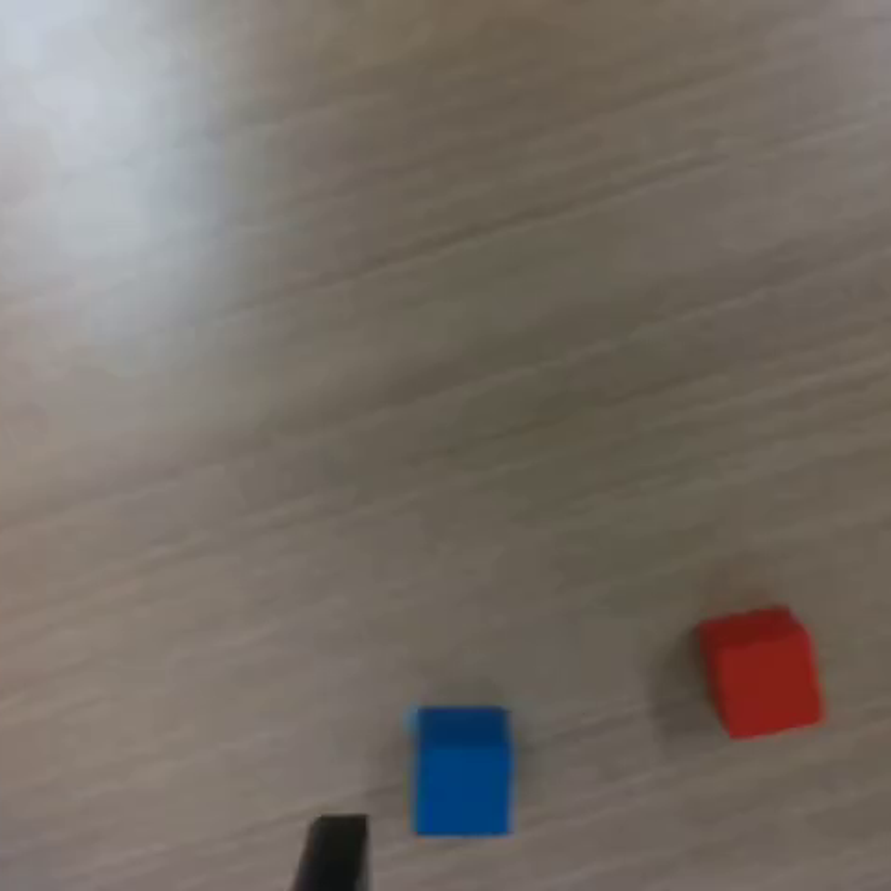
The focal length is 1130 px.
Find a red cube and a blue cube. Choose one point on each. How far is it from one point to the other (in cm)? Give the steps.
Red cube: at (761, 663), depth ≈ 29.5 cm
Blue cube: at (464, 743), depth ≈ 30.1 cm
Gap across the image ≈ 8.0 cm
Depth gap = 30.1 - 29.5 = 0.6 cm
Straight-line distance = √(gap across the image² + depth gap²) = √(8.0² + 0.6²) = 8.0 cm
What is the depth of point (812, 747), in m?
0.326
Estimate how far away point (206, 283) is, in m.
0.302
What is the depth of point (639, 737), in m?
0.325
